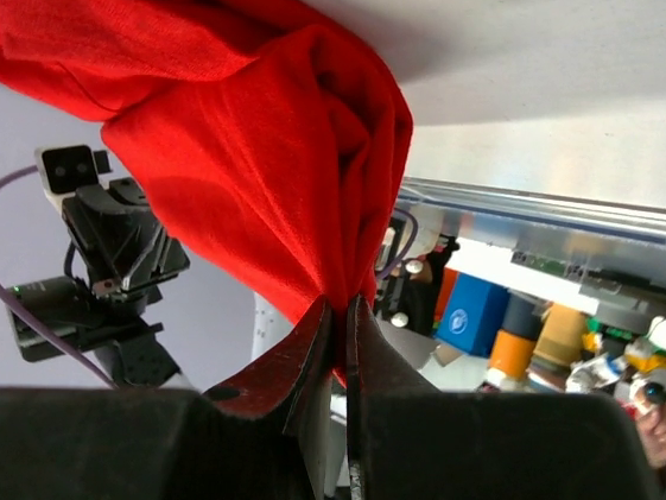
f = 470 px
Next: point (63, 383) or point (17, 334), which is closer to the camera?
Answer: point (17, 334)
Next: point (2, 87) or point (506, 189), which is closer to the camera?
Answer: point (506, 189)
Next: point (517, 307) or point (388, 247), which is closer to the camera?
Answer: point (388, 247)
